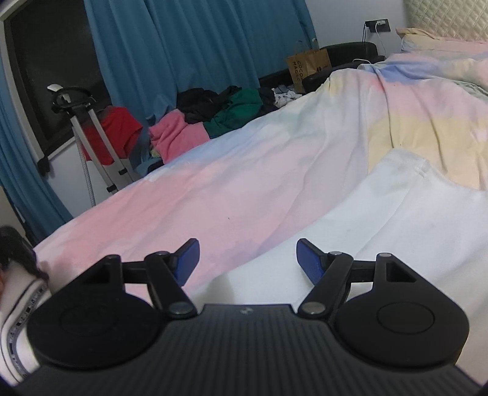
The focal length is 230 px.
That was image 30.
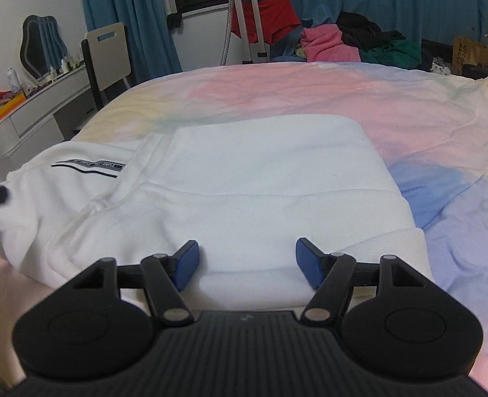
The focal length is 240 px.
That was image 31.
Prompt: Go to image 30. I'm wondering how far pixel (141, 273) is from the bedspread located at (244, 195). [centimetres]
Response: A string stretched from the bedspread located at (244, 195) to pixel (141, 273) would measure 25.9 cm.

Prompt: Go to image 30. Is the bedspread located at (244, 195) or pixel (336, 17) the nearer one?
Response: Between the bedspread located at (244, 195) and pixel (336, 17), the one closer to the camera is the bedspread located at (244, 195).

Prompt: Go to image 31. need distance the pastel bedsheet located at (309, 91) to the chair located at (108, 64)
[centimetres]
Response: The distance of the pastel bedsheet located at (309, 91) from the chair located at (108, 64) is about 128.7 cm.

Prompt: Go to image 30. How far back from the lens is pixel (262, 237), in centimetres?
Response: Seen from the camera, pixel (262, 237) lies at a depth of 25.6 cm.

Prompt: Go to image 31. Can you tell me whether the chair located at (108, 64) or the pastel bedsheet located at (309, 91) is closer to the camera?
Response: Out of the chair located at (108, 64) and the pastel bedsheet located at (309, 91), closest to the camera is the pastel bedsheet.

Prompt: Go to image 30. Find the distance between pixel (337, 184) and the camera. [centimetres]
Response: Pixel (337, 184) has a depth from the camera of 28.4 cm.

